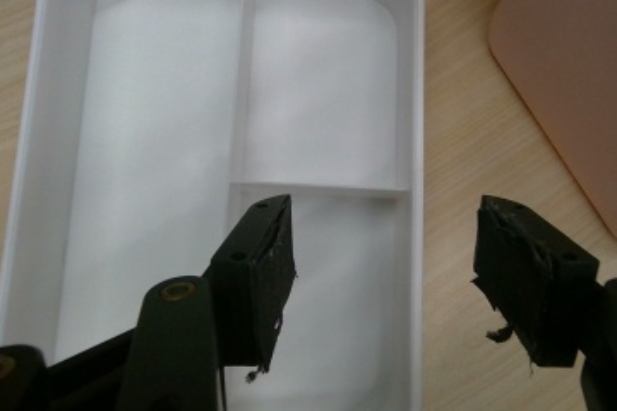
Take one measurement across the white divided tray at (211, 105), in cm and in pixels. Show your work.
Actual span ≈ 15.6 cm
Opposite edges: (13, 203), (421, 205)
Span in pixels = √((421 - 13)² + (205 - 203)²) = 408 px
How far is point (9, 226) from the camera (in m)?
0.14
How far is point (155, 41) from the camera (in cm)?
17.6
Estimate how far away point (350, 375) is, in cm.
17.0
